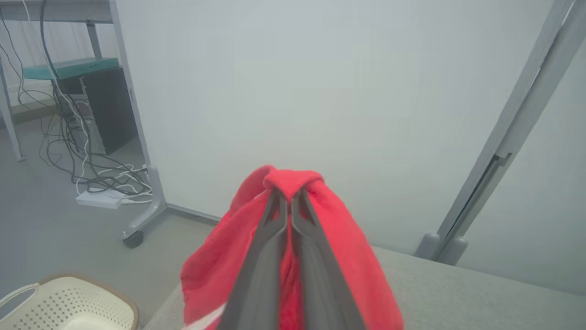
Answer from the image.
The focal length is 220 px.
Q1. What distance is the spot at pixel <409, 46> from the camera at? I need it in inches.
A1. 17.1

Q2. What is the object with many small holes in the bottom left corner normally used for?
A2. Holding or carrying things

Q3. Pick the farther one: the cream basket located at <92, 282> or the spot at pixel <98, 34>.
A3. spot at pixel <98, 34>

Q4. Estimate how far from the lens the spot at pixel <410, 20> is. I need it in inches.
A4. 16.3

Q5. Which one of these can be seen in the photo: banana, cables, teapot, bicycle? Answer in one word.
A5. Cables

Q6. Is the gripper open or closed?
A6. Closed, pinching something

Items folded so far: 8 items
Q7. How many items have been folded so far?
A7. 8 items

